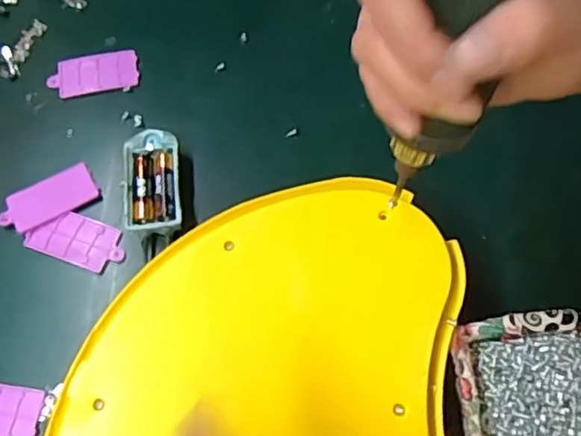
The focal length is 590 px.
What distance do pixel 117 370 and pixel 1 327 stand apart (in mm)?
120

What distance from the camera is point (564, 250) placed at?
0.397m

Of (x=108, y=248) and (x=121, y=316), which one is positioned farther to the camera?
(x=108, y=248)

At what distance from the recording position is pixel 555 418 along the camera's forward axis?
313mm

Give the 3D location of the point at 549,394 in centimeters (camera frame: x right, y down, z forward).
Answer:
(13.8, 9.5, 31.7)

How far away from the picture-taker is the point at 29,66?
472 millimetres

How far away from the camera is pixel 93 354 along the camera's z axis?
1.065 ft

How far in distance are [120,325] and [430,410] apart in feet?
0.571

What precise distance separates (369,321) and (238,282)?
76mm

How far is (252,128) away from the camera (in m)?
0.440

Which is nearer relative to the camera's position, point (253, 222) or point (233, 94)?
point (253, 222)

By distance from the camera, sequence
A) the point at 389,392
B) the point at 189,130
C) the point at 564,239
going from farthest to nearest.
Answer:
the point at 189,130
the point at 564,239
the point at 389,392

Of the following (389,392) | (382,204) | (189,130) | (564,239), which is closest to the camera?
(389,392)

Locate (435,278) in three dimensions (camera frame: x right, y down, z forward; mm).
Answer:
(81, 34, 330)

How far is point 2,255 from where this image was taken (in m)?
0.408

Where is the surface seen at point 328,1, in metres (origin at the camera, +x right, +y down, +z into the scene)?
(0.032, -0.178, 0.487)

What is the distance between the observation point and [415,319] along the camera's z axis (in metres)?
0.323

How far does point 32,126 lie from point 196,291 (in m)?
0.214

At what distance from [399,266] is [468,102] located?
141 millimetres

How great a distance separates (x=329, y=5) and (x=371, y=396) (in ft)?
1.052

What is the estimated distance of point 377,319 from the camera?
12.80 inches

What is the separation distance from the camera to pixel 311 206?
0.349m

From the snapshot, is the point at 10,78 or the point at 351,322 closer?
the point at 351,322
